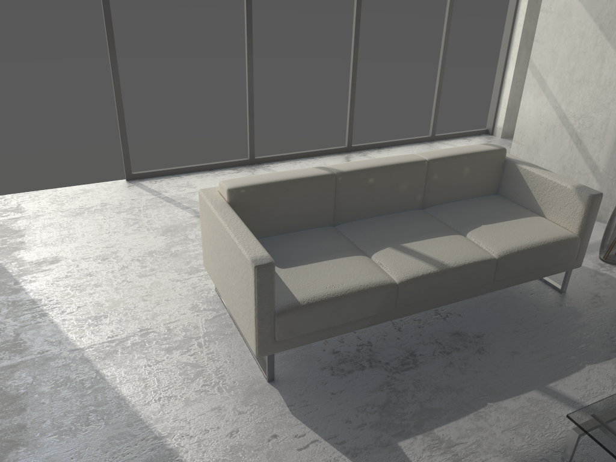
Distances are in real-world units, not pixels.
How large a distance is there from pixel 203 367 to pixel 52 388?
24.0 inches

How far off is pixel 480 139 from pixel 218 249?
3.87 metres

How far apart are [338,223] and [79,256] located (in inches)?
61.4

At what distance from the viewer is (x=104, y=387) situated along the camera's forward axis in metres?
2.21

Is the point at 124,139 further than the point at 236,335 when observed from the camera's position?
Yes

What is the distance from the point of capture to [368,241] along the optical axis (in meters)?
2.63

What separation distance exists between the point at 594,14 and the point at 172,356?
3.44 m

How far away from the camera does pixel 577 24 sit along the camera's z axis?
12.2 ft

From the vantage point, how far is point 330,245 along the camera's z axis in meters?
2.57

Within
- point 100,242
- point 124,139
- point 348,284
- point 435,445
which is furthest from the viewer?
point 124,139

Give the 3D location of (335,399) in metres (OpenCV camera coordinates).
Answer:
(0.11, 0.69, 2.19)

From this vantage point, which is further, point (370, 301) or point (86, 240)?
point (86, 240)

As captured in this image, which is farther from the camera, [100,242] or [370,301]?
[100,242]

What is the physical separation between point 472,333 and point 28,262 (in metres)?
2.48

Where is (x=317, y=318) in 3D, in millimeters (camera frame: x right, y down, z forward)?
(41, 359, 2189)

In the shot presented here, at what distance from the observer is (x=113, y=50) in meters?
3.77

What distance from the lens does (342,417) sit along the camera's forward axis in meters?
2.10

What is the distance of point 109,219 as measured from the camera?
3.59m

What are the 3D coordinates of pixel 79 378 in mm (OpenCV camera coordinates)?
(-968, 622, 2256)

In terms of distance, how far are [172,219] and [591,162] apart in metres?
2.97

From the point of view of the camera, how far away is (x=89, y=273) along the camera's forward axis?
118 inches

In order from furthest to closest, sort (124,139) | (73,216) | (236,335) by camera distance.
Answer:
(124,139)
(73,216)
(236,335)

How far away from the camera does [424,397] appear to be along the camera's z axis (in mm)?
2214
